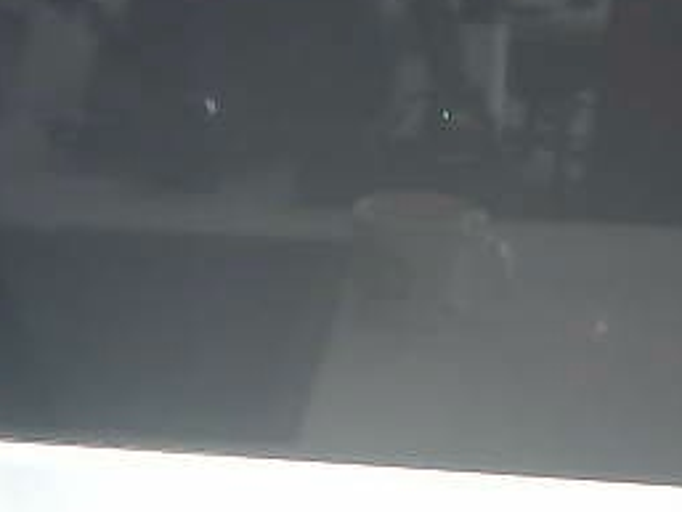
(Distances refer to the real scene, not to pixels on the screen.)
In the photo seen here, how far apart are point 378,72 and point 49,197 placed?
169 mm

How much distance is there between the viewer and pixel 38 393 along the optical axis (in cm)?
62.3

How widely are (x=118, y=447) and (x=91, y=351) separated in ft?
0.178

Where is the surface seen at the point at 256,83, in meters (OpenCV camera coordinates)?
(-0.039, -0.078, 0.567)

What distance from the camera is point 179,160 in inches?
22.87

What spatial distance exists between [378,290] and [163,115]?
5.13 inches

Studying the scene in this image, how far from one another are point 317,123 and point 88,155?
0.110 meters

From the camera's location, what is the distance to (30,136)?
58.3 cm

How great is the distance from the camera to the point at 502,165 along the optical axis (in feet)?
1.867

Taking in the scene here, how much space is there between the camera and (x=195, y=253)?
0.594 m

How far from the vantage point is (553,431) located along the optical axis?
0.606 metres

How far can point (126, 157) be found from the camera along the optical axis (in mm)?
583

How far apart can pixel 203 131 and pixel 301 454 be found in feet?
0.565

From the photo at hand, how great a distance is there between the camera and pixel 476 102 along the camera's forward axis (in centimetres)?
56.1

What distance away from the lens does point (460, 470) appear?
2.020 ft

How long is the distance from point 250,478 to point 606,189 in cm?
22.6

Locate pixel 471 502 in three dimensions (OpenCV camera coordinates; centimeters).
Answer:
(6.6, 12.5, 60.2)

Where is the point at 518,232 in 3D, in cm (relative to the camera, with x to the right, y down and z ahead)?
(8.5, -1.1, 57.7)
